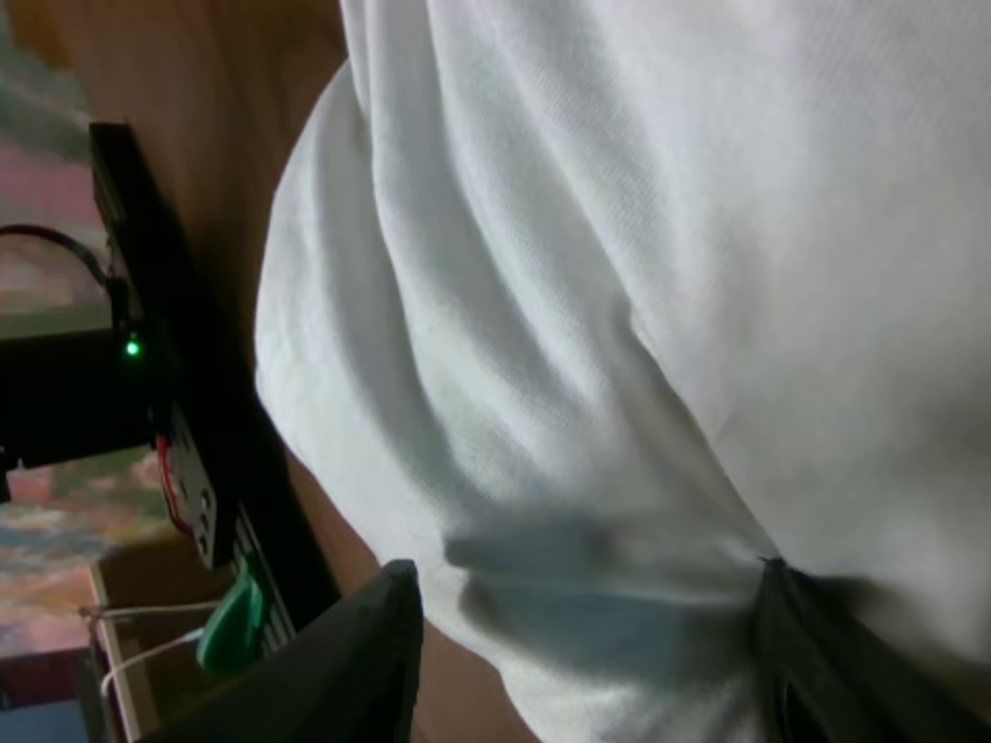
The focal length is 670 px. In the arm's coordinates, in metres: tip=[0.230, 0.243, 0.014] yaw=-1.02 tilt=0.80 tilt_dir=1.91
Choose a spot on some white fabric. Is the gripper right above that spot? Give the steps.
White fabric: pixel (754, 279)
Spot straight below the gripper: (653, 578)
Offset right in the picture ≈ 0.011 m
Offset up in the picture ≈ 0.047 m
Picture right, in the arm's axes = (cos(yaw), sin(yaw)) = (cos(-1.02), sin(-1.02)) = (0.523, -0.852)
Picture up, in the arm's axes = (-sin(yaw), cos(yaw)) = (0.852, 0.523)
Move = offset right · picture right + offset up · picture up = 0.011 · (0.523, -0.852) + 0.047 · (0.852, 0.523) = (0.046, 0.015) m
Goal = tip + move = (0.230, 0.243) + (0.046, 0.015) = (0.276, 0.258) m
Distance to move = √(0.046² + 0.015²) = 0.048 m
Lined up (within 0.02 m)? 0.048 ≥ 0.02, so no
